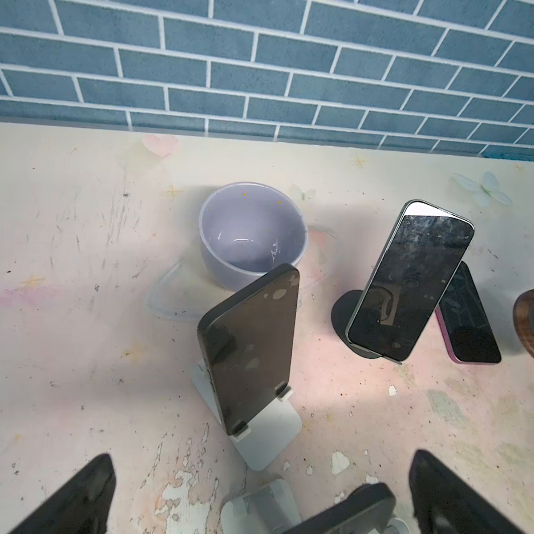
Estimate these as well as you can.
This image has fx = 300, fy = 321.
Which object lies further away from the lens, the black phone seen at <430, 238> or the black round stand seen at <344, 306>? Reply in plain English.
Of the black phone seen at <430, 238> and the black round stand seen at <344, 306>, the more distant from the viewpoint is the black round stand.
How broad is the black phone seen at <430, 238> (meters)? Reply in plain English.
Measured across, the black phone seen at <430, 238> comes to 0.073 m.
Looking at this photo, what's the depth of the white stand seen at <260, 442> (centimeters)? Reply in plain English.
Relative to the camera, the white stand seen at <260, 442> sits at a depth of 28.5 cm.
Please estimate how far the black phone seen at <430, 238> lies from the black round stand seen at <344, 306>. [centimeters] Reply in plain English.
In the real scene, the black phone seen at <430, 238> and the black round stand seen at <344, 306> are separated by 12.9 cm, point to point.
